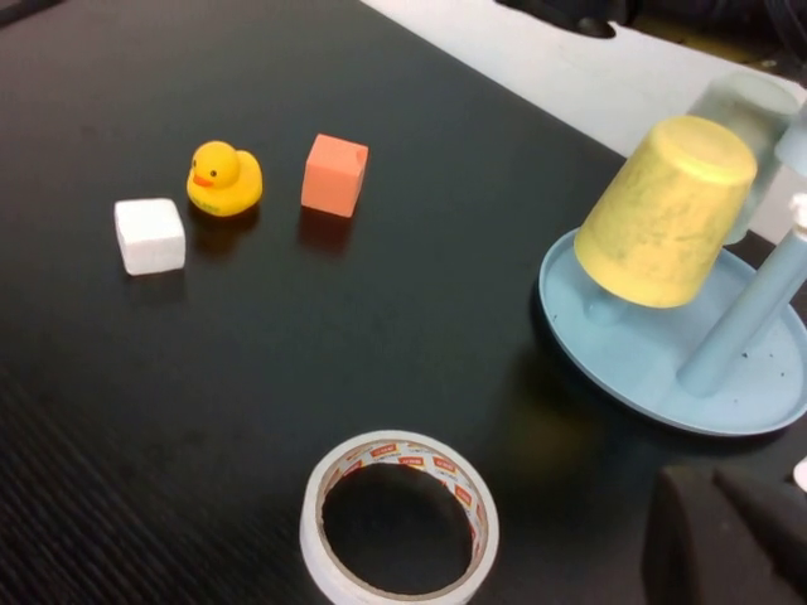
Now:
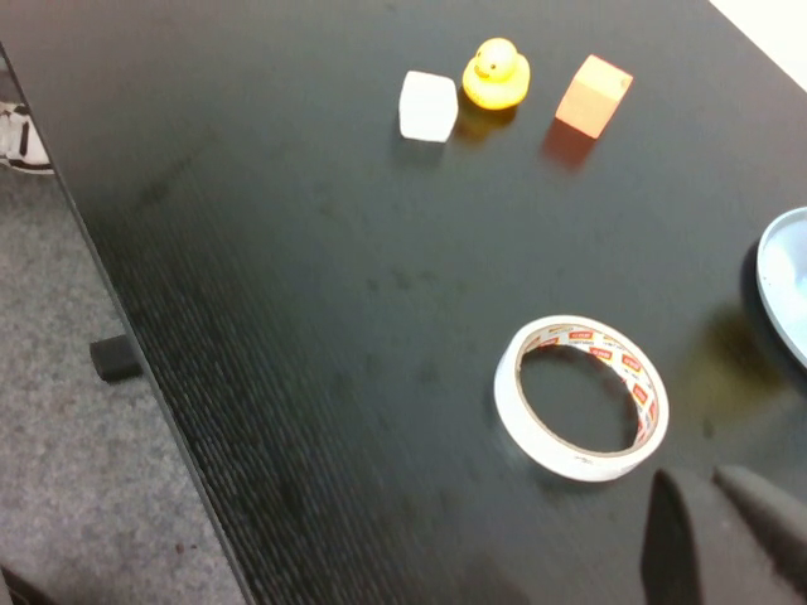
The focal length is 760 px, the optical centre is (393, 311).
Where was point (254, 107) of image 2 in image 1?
out of view
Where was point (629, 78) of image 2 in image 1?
[364, 149]
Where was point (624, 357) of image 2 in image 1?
[436, 459]
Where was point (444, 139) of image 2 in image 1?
[181, 265]
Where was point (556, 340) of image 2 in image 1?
[360, 464]
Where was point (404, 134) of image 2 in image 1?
[131, 272]
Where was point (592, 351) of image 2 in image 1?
[401, 461]
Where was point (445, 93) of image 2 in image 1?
[165, 217]
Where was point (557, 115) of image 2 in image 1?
[303, 203]
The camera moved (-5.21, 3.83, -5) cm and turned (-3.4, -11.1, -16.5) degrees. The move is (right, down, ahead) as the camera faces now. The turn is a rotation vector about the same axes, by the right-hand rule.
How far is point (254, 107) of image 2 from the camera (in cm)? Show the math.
Same point in image 1: out of view, so can't triangulate
Depth ≈ 46.8 cm
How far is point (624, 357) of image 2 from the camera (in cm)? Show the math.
Same point in image 1: (436, 459)
Lens distortion: small
With the camera's turn undone = (436, 459) rotated by (3.4, 11.1, 16.5) degrees = (545, 444)
Shift in y = 444 - 357 = 87 px
Pixels from centre = 444 - 311 = 133 px
Depth = (focal length × move down - pixels from centre × move ahead) / shift = (760 × 3.83 - 133 × (-5)) / 87 = (2910.8 - (-665)) / 87 = 3575.8 / 87 = 41.1 cm
